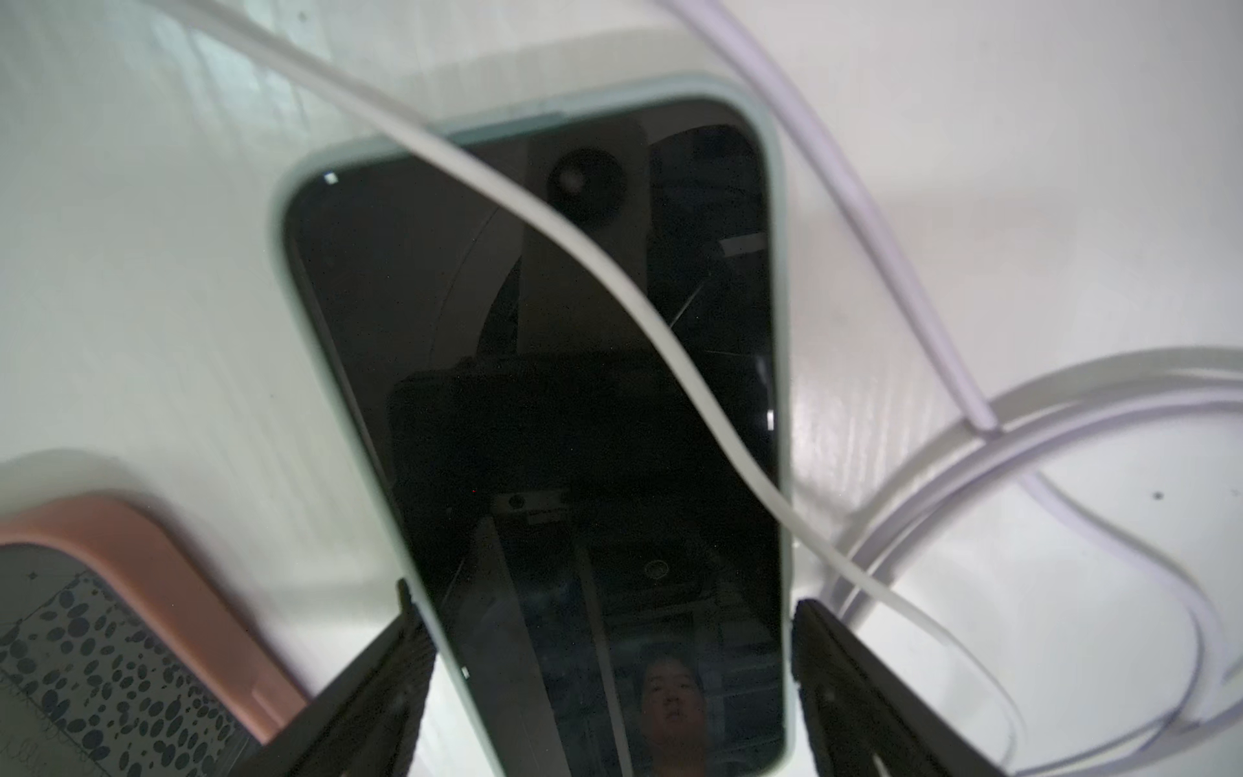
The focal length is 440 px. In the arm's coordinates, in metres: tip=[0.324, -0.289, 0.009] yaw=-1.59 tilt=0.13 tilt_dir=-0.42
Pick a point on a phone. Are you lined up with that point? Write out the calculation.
Phone: pixel (597, 548)
Where the gripper would land: (616, 624)
Gap right in the picture ≈ -0.003 m
Gap up in the picture ≈ 0.020 m
Picture right, in the arm's axes = (cos(yaw), sin(yaw)) = (cos(-1.59), sin(-1.59)) = (-0.019, -1.000)
Picture up, in the arm's axes = (-sin(yaw), cos(yaw)) = (1.000, -0.019)
Move = gap right · picture right + gap up · picture up = -0.003 · (-0.019, -1.000) + 0.020 · (1.000, -0.019) = (0.020, 0.003) m
Goal = tip + move = (0.324, -0.289) + (0.020, 0.003) = (0.344, -0.286) m
Length of the move = √(0.020² + 0.003²) = 0.02022 m
Lined up (within 0.02 m)? 0.02022 ≥ 0.02, so no
